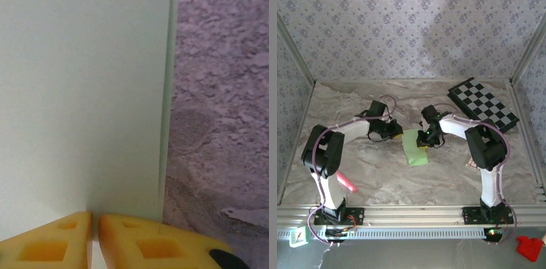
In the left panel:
Prompt: From the wrist camera view, how far is the sheet at (x=40, y=78) from the fingertips? Roughly is fine.
Response: ~2 inches.

